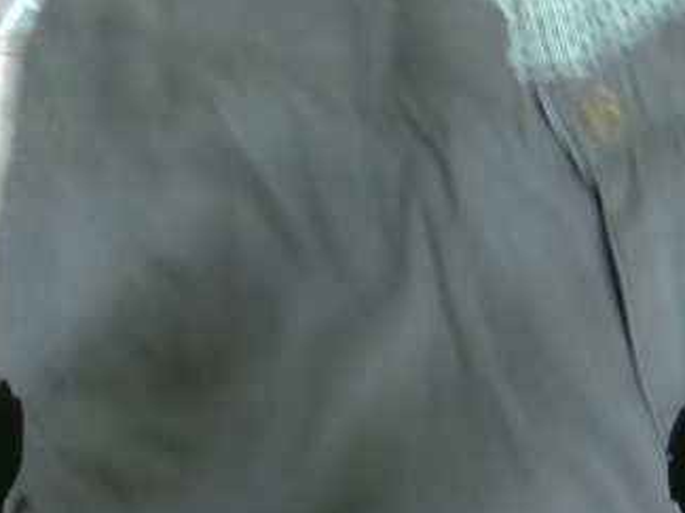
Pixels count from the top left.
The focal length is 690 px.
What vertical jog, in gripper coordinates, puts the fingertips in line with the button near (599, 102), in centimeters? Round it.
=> down 2
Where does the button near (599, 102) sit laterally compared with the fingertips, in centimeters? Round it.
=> right 10
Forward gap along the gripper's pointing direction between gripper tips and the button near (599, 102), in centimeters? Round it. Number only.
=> 19
